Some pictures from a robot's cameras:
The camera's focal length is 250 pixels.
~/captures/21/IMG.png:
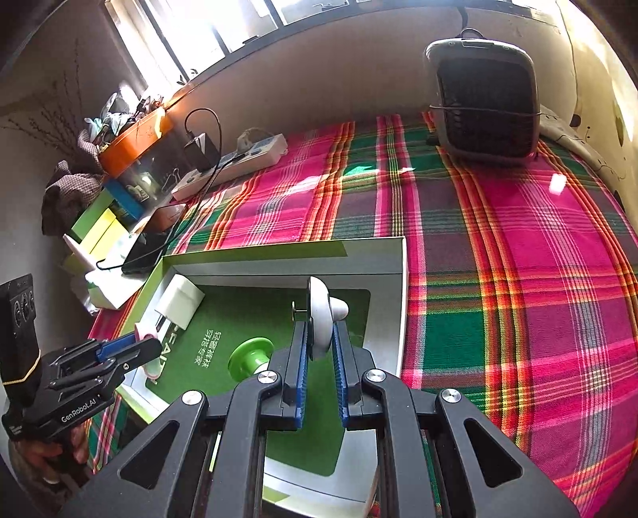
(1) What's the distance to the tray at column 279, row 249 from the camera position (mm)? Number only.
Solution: 167
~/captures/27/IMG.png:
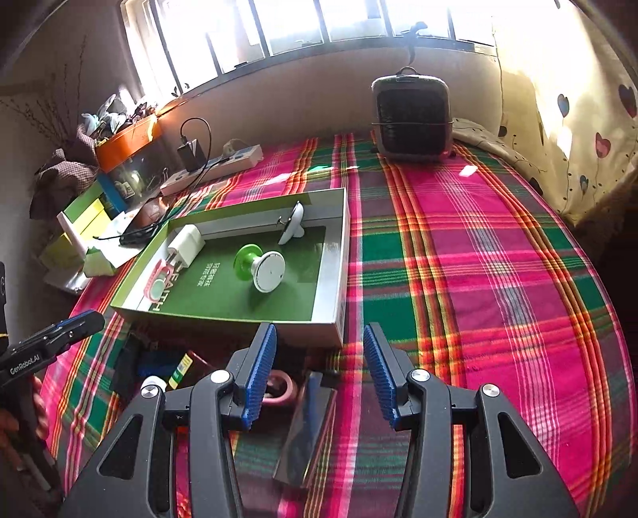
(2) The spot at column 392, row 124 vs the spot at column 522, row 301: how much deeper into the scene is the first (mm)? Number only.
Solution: 150
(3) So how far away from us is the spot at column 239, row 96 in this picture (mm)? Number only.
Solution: 471
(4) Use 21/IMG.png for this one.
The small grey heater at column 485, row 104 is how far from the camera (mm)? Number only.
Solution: 146
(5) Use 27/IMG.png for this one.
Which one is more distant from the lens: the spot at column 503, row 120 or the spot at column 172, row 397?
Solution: spot at column 503, row 120
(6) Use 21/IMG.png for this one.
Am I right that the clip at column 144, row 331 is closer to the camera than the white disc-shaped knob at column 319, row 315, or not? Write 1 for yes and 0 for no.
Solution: 0
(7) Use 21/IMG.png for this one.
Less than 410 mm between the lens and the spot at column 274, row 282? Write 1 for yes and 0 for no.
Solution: 1
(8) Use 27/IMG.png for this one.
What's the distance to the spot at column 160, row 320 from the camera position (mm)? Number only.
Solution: 178
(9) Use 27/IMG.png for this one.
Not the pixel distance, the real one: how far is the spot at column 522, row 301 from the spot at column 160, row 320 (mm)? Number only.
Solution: 300
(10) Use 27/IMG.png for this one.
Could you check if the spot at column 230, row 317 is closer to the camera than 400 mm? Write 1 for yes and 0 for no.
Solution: 1
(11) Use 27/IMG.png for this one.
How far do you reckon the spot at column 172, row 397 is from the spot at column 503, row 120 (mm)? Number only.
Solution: 632
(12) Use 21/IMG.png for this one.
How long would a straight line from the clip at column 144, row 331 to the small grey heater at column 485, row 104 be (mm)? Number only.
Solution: 367
